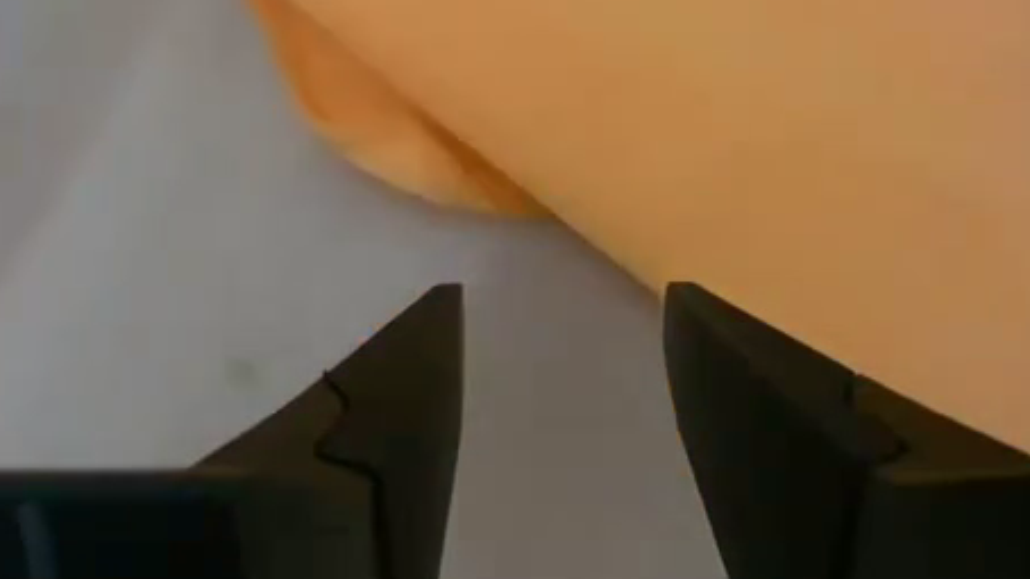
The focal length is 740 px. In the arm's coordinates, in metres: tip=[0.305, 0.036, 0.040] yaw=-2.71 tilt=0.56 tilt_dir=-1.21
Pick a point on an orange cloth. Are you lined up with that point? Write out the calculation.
Orange cloth: pixel (804, 14)
Going straight down, the gripper lands at: (541, 330)
Gap right in the image ≈ 0.061 m
Gap up in the image ≈ 0.070 m
Image right, in the arm's axes = (cos(yaw), sin(yaw)) = (cos(-2.71), sin(-2.71)) = (-0.908, -0.418)
Image up, in the arm's axes = (-sin(yaw), cos(yaw)) = (0.418, -0.908)
Move = gap right * image right + gap up * image up = 0.061 * (-0.908, -0.418) + 0.070 * (0.418, -0.908) = (-0.026, -0.089) m
Target = tip + move = (0.305, 0.036) + (-0.026, -0.089) = (0.279, -0.053) m
Distance to move = sqrt((-0.026)^2 + (-0.089)^2) = 0.093 m
Lined up (within 0.02 m)? 0.093 >= 0.02, so no
